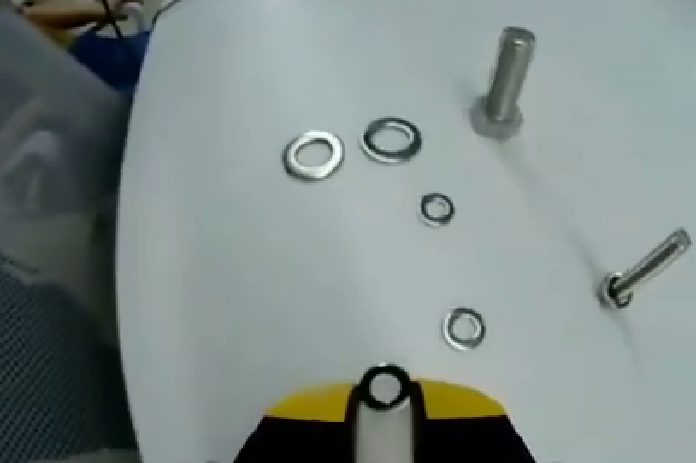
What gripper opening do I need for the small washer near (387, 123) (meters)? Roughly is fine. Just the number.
0.03
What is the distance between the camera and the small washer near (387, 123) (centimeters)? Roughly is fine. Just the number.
21
